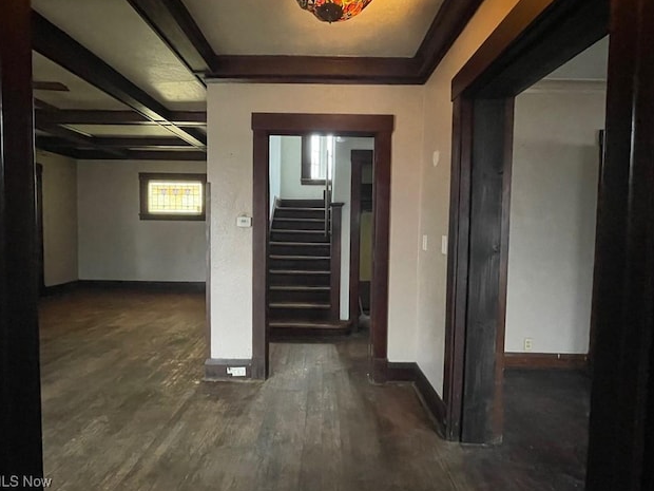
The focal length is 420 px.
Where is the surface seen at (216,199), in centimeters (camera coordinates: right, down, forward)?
(-89, -37, 337)

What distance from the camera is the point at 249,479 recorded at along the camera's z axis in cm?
209

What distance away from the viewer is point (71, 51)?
2902 mm

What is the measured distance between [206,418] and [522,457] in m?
1.92

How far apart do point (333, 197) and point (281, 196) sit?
10.6 feet

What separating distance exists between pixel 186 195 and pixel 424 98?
18.2 ft

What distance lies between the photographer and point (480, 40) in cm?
216

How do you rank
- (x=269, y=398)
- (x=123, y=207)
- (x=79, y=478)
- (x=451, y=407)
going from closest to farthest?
(x=79, y=478), (x=451, y=407), (x=269, y=398), (x=123, y=207)

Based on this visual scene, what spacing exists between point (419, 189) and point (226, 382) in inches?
86.2

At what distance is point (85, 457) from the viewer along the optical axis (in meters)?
2.26

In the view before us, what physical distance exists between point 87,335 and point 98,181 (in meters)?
3.98

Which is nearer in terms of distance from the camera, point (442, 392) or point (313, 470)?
point (313, 470)

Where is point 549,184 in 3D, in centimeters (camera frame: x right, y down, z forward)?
(199, -55, 376)

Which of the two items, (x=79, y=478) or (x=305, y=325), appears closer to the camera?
(x=79, y=478)

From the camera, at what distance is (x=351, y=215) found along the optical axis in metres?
5.02

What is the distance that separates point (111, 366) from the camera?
12.1 feet

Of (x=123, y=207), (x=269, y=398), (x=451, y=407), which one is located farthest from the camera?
(x=123, y=207)

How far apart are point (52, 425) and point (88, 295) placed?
202 inches

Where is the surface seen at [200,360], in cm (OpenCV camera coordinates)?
(-117, 107, 390)

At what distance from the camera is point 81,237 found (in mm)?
7719

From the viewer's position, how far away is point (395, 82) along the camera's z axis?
330cm

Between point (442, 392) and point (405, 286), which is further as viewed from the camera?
point (405, 286)

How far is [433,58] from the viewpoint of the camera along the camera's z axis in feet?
9.38
